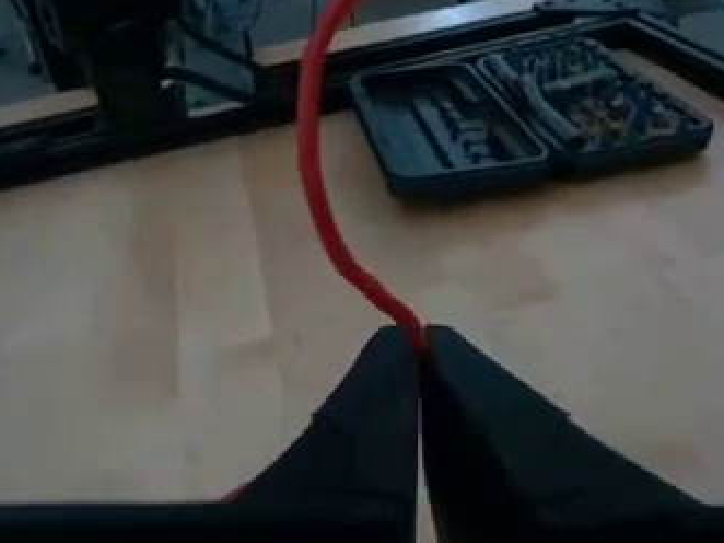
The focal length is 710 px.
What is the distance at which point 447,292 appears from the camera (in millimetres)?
327

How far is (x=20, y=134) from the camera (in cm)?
51.1

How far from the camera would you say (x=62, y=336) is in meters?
0.339

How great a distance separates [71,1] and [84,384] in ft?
0.817

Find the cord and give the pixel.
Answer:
(375, 290)

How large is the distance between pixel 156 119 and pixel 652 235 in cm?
32.9

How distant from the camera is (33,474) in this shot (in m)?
0.272

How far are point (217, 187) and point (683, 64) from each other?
0.319 metres

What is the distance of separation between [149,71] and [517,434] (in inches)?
17.96

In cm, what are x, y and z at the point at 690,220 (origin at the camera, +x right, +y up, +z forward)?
(15.9, 2.5, 34.5)

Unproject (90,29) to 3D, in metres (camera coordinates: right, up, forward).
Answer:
(-0.172, 0.153, 0.439)

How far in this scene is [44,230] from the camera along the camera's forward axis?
1.398 ft

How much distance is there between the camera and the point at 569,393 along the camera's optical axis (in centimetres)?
26.9

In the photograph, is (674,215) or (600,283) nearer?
(600,283)

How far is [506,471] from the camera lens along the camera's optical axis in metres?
0.065

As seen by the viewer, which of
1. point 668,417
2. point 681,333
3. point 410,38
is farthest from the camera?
point 410,38

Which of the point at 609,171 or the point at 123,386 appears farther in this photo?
the point at 609,171

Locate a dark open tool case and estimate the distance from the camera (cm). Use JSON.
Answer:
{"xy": [532, 114], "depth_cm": 41.3}

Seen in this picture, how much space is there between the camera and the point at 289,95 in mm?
501
